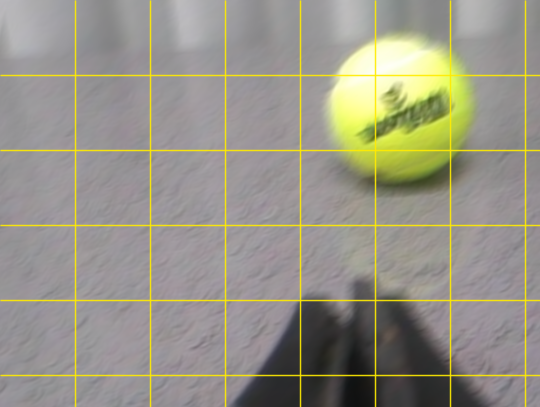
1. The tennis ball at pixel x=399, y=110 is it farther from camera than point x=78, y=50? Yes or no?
No
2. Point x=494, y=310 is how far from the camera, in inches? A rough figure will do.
11 in
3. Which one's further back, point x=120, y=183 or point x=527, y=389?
Point x=120, y=183
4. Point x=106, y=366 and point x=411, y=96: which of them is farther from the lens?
Point x=411, y=96
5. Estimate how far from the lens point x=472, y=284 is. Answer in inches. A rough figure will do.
12 in
